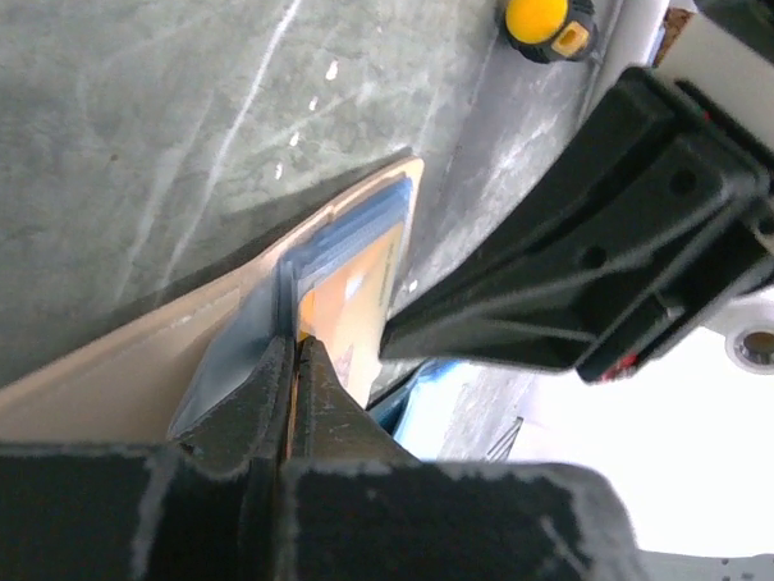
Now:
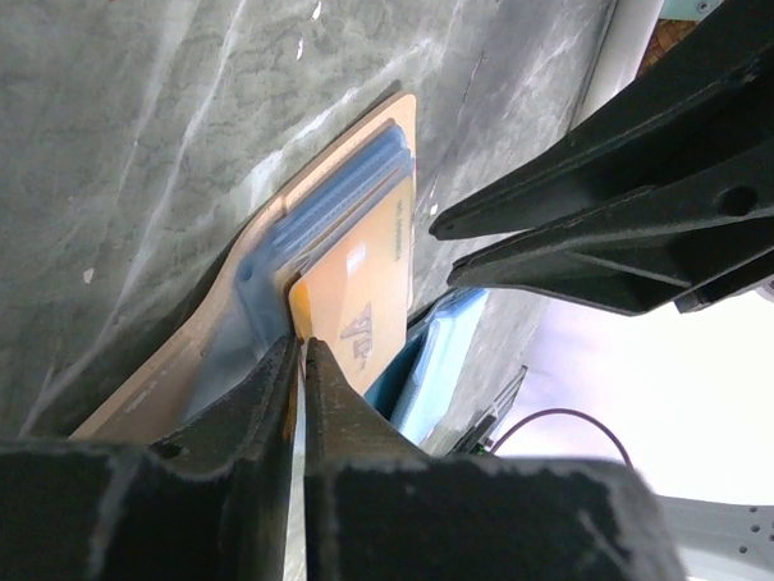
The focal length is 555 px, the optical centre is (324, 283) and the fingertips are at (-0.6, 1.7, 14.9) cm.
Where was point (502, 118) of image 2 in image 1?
[480, 198]
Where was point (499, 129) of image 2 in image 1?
[478, 208]
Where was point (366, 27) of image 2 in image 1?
[341, 144]
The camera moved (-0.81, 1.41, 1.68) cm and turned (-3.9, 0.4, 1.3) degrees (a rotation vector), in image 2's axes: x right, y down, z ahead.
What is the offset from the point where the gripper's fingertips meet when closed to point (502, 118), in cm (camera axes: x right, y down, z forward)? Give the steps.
Same point in image 1: (480, 198)
Lens distortion: small
With the camera's turn undone = (480, 198) rotated by (3.9, -0.4, -1.3) degrees = (475, 156)
Parallax in y = 156 - 118 = 38 px
Pixels from centre = 156 - 283 = -127 px
Depth = (focal length * move down - pixels from centre * move ahead) / parallax = (555 * 1.41 - (-127) * 1.68) / 38 = (782.55 - (-213.36)) / 38 = 995.91 / 38 = 26.2 cm
Right of the camera = (x - centre x) * depth / focal length = (502 - 324) * 26.2 / 555 = 8.4 cm
Down from the camera = (y - centre y) * depth / focal length = (118 - 283) * 26.2 / 555 = -7.8 cm
From the fingertips = (right, down, depth) - fingertips = (8.4, -7.8, 26.2) - (-0.6, 1.7, 14.9) = (9.0, -9.5, 11.3) cm
If I closed now, would that point be between the fingertips? no
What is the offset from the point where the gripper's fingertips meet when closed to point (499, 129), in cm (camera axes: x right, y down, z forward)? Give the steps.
Same point in image 1: (478, 208)
Lens distortion: small
With the camera's turn undone = (478, 208) rotated by (3.9, -0.4, -1.3) degrees = (473, 166)
Parallax in y = 166 - 129 = 37 px
Pixels from centre = 166 - 283 = -117 px
Depth = (focal length * move down - pixels from centre * move ahead) / parallax = (555 * 1.41 - (-117) * 1.68) / 37 = (782.55 - (-196.56)) / 37 = 979.11 / 37 = 26.5 cm
Right of the camera = (x - centre x) * depth / focal length = (499 - 324) * 26.5 / 555 = 8.4 cm
Down from the camera = (y - centre y) * depth / focal length = (129 - 283) * 26.5 / 555 = -7.4 cm
From the fingertips = (right, down, depth) - fingertips = (8.4, -7.4, 26.5) - (-0.6, 1.7, 14.9) = (9.0, -9.1, 11.6) cm
If I closed now, would that point be between the fingertips? no
